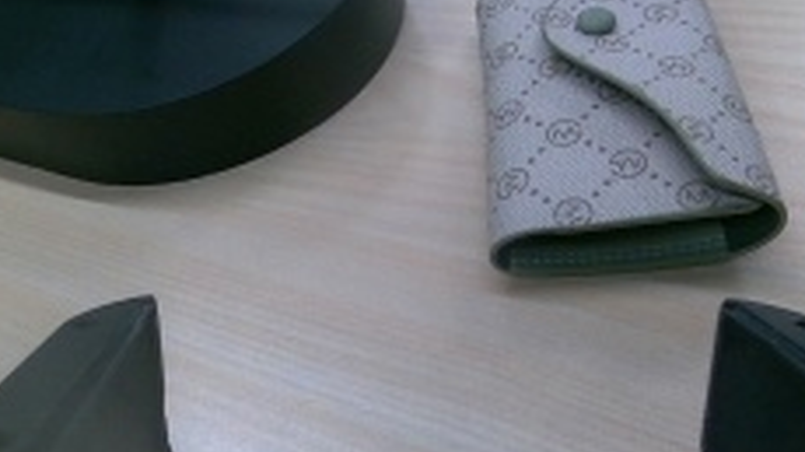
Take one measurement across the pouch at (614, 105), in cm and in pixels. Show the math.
Actual span ≈ 6.0 cm
Opposite edges: (488, 115), (739, 97)
Span in pixels = √((739 − 488)² + (115 − 97)²) = 252 px
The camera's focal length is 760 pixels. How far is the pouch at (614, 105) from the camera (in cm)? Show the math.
Depth = focal length × actual span / span in pixels = 760 × 6.0 / 252 = 18.1 cm
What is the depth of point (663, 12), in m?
0.201
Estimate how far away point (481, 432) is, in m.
0.168
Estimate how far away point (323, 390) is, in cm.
18.3
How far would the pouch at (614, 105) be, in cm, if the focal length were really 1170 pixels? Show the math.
Depth = focal length × actual span / span in pixels = 1170 × 6.0 / 252 = 27.9 cm
